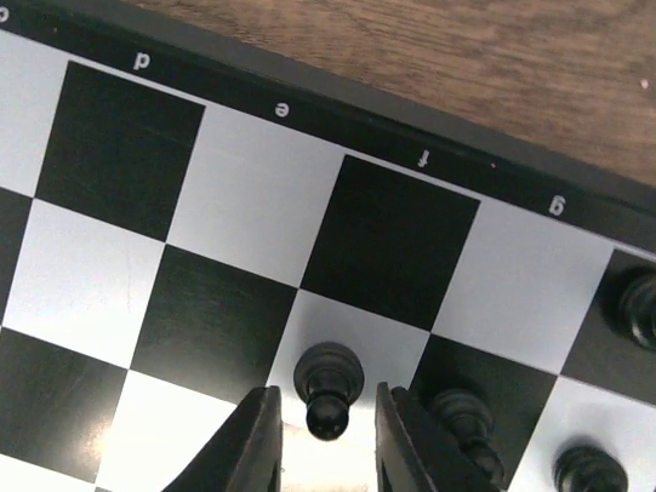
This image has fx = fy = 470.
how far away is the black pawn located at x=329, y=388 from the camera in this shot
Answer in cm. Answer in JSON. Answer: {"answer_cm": 9.6}
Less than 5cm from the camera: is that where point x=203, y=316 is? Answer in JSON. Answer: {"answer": false}
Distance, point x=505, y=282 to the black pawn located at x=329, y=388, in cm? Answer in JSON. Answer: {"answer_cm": 4.6}
